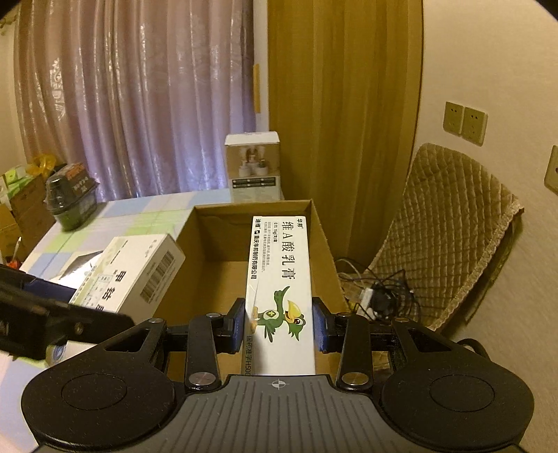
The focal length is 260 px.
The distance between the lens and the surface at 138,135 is 1372 mm.
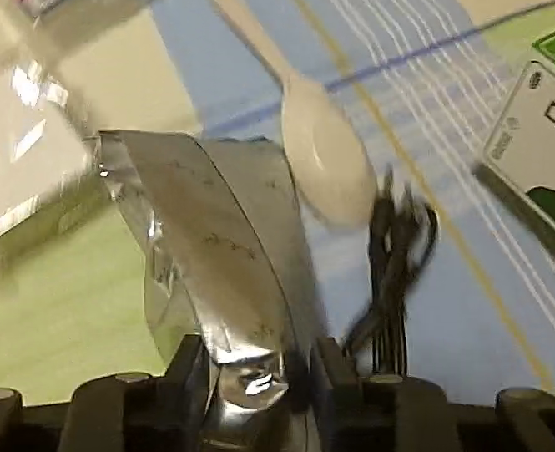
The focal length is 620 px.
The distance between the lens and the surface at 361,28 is 279 mm.
